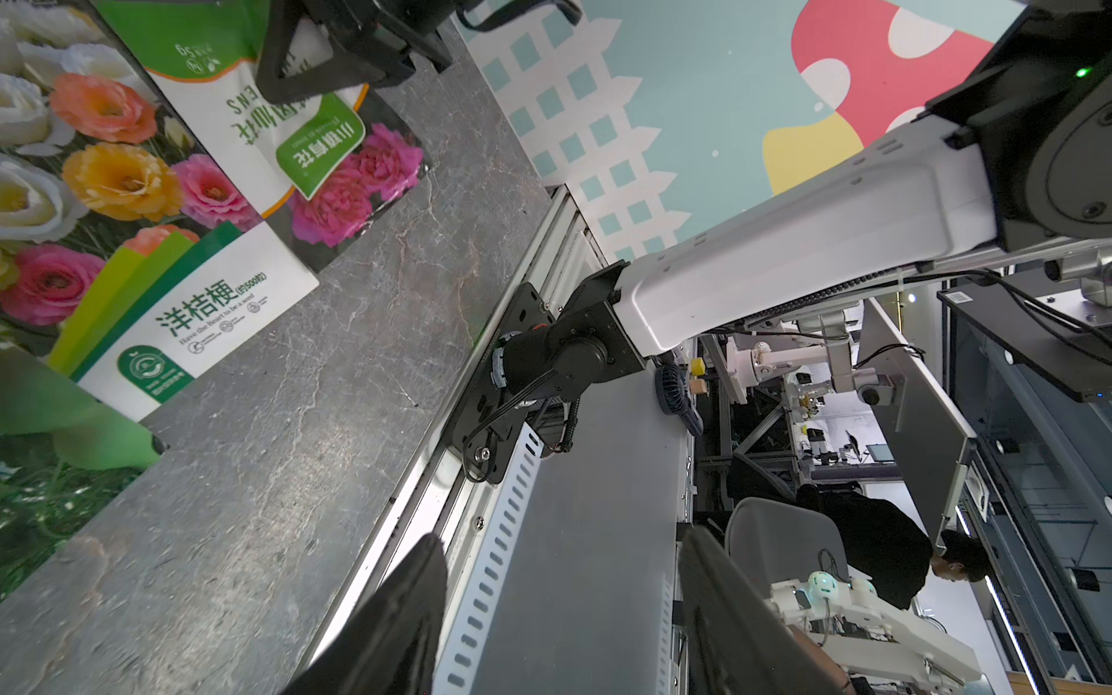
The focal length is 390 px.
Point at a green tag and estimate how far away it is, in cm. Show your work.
Pixel: (314, 150)
Endpoints: (289, 177), (351, 109)
Apparent size = sqrt((351 - 289)**2 + (177 - 109)**2) = 92 px
Actual size ~ 5.8 cm
Distance from the camera = focal length * actual size / apparent size = 390 * 5.8 / 92 = 24.6 cm
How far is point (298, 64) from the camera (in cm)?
22.6
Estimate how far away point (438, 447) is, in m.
0.311
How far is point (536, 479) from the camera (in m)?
0.395
